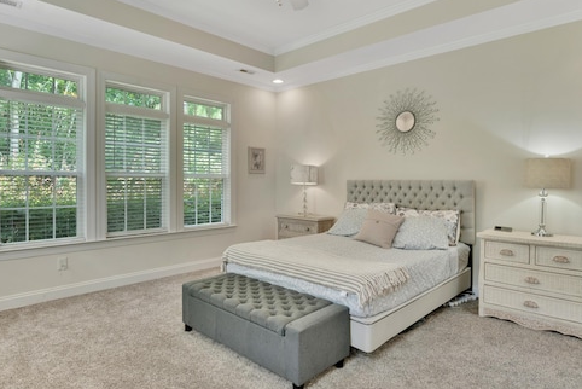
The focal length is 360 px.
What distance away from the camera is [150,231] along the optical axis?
4.46 m

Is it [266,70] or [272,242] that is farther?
[266,70]

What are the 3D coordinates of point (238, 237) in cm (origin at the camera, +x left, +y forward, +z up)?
(80, 542, -64)

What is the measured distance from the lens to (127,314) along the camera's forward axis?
11.0ft

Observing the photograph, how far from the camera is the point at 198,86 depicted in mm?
4792

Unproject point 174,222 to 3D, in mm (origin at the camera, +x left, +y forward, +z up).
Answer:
(1521, 4639, -363)

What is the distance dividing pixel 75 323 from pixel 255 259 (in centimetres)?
167

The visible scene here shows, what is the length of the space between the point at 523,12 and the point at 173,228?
4403 mm

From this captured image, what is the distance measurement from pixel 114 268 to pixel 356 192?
314cm

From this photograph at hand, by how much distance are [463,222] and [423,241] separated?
2.26ft

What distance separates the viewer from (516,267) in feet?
10.6

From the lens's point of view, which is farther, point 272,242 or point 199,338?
point 272,242

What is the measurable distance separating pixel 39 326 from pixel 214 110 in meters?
3.30

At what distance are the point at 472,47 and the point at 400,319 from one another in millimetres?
2969

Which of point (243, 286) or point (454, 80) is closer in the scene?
point (243, 286)

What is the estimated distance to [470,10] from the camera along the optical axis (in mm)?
3236

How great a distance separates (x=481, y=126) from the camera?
388cm

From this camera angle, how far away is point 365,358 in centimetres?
261

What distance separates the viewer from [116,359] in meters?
2.55

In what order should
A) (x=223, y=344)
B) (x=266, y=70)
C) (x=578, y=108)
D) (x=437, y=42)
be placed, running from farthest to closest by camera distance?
(x=266, y=70) > (x=437, y=42) > (x=578, y=108) > (x=223, y=344)

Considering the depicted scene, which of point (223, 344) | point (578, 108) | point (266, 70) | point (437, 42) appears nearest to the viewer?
point (223, 344)

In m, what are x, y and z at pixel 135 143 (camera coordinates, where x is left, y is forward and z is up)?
(1.90, 4.29, 0.63)

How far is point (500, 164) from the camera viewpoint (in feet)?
12.4
